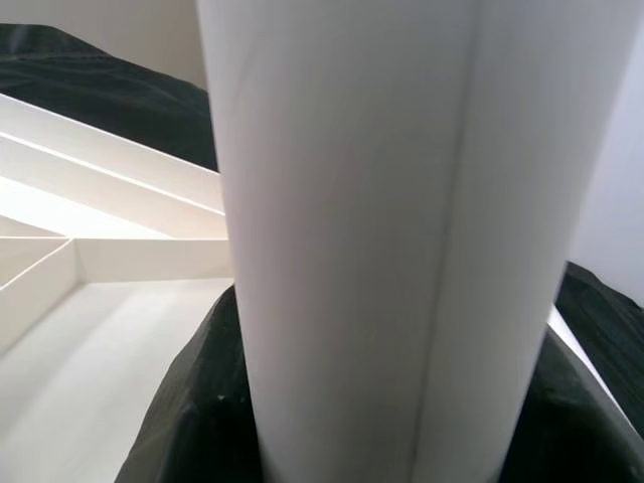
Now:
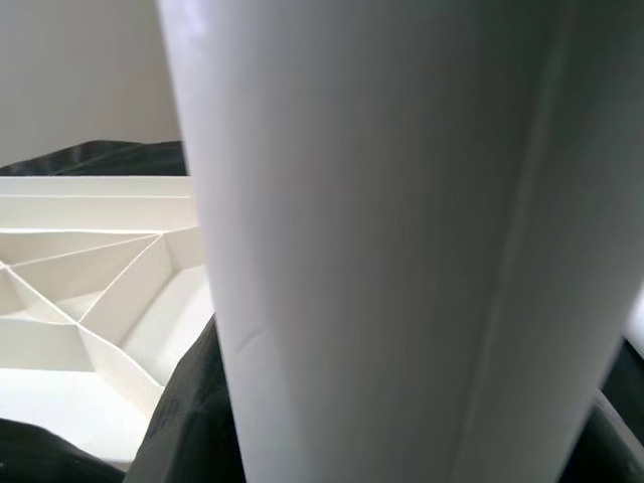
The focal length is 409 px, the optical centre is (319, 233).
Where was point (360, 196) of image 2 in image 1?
out of view
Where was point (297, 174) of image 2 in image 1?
out of view
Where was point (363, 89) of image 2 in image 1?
out of view
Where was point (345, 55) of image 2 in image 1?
out of view
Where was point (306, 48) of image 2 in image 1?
out of view
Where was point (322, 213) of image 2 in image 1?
out of view
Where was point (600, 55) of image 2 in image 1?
out of view
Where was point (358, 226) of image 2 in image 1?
out of view
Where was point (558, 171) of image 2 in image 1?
out of view
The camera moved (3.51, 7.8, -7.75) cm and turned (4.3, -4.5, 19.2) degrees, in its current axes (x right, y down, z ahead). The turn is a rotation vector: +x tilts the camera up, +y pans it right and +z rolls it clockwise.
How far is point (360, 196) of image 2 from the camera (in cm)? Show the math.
Match in image 1: out of view, so can't triangulate
Depth by eye ≈ 4.2 cm
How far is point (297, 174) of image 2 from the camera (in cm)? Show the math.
Match in image 1: out of view, so can't triangulate
Depth by eye ≈ 4.3 cm
